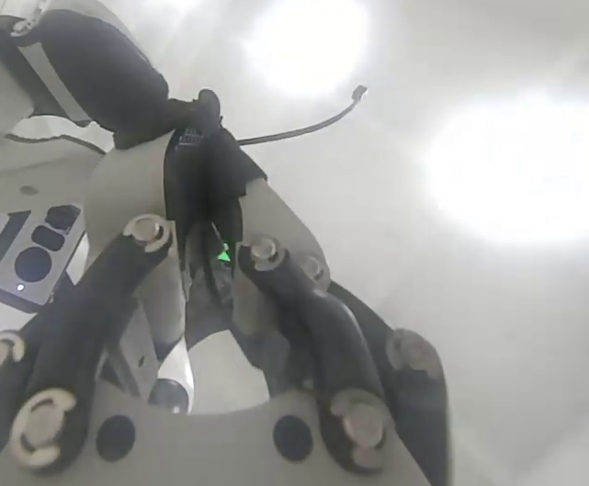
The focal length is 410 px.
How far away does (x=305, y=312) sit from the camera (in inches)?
3.41

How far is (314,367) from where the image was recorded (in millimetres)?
81

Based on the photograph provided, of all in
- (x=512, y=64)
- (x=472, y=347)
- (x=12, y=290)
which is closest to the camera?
(x=12, y=290)

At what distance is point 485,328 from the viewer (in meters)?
3.216

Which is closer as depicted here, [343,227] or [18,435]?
[18,435]

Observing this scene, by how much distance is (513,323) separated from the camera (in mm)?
3145

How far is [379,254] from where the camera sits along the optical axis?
3401 millimetres

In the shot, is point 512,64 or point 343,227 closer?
point 512,64

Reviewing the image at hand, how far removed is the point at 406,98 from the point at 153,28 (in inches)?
116.55

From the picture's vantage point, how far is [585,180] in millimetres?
2845

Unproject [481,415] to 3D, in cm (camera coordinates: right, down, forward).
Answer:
(115.4, 104.3, 334.4)

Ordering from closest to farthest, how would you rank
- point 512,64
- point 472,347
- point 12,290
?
point 12,290 < point 512,64 < point 472,347

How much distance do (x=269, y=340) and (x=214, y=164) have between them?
49 millimetres

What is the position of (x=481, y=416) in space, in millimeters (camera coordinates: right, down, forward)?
(1154, 1049, 3346)

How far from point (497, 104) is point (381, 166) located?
0.861 meters

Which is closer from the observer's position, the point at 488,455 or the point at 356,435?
the point at 356,435

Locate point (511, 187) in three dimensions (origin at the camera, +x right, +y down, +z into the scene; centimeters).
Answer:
(137.7, -41.9, 300.4)

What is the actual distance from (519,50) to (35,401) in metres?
3.474

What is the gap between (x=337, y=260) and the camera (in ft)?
11.559

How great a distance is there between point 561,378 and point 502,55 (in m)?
2.060

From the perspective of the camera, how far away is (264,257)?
95 mm

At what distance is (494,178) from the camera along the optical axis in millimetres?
3036
